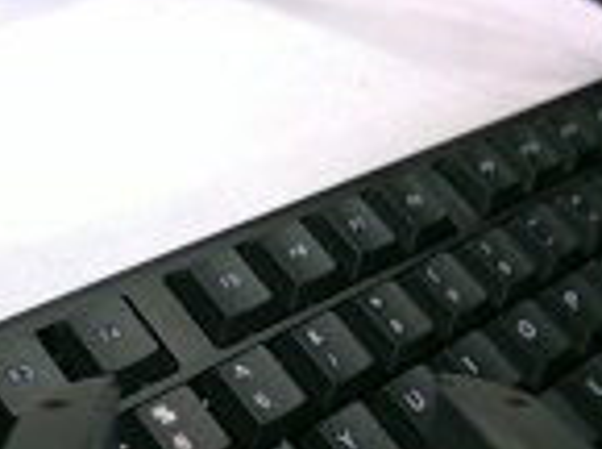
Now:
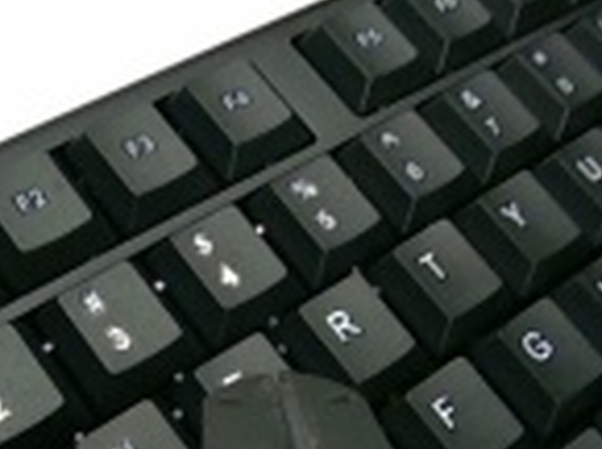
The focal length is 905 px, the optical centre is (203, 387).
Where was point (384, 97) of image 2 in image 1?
[240, 333]
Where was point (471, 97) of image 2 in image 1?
[315, 335]
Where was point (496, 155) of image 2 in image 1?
[334, 387]
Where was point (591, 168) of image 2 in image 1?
[416, 399]
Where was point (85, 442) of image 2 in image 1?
out of view
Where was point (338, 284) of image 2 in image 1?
out of view
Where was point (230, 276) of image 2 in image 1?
out of view
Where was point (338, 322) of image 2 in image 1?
out of view
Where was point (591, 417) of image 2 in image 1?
out of view
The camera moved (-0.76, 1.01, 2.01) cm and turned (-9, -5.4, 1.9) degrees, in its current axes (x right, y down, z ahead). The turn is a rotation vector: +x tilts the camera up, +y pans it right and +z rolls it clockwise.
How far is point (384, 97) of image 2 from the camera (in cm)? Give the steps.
Match in image 1: (240, 333)
Lens distortion: small
With the camera's turn undone = (240, 333) rotated by (9, 5.4, -1.9) degrees = (324, 184)
Parallax in y = 184 − 97 = 87 px
Pixels from centre = 184 − 387 = -203 px
Depth = (focal length × move down − pixels from centre × move ahead) ÷ parallax = (905 × 1.01 − (-203) × 2.01) ÷ 87 = (914.05 − (-408.03)) ÷ 87 = 1322.08 ÷ 87 = 15.2 cm
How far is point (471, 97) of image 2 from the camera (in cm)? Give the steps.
Match in image 1: (315, 335)
Lens distortion: small
With the camera's turn undone = (315, 335) rotated by (9, 5.4, -1.9) degrees = (402, 182)
Parallax in y = 182 − 97 = 85 px
Pixels from centre = 182 − 387 = -205 px
Depth = (focal length × move down − pixels from centre × move ahead) ÷ parallax = (905 × 1.01 − (-205) × 2.01) ÷ 85 = (914.05 − (-412.05)) ÷ 85 = 1326.1 ÷ 85 = 15.6 cm
